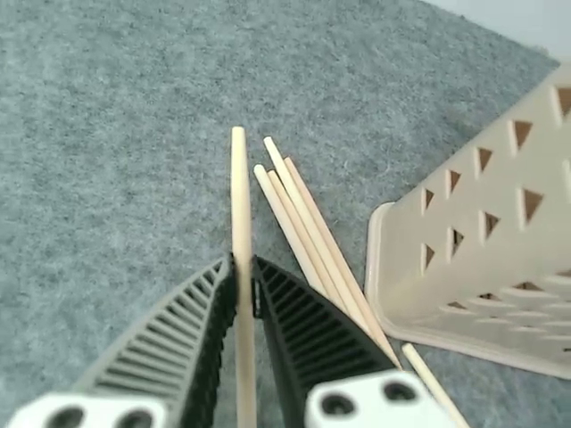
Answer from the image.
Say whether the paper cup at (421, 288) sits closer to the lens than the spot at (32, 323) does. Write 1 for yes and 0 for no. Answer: paper cup not found
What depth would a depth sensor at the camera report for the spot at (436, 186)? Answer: 160 mm
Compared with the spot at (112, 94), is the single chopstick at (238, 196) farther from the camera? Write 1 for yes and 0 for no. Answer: 0
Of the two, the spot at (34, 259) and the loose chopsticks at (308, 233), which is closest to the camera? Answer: the spot at (34, 259)
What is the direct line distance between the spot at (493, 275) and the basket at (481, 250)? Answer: 8 mm
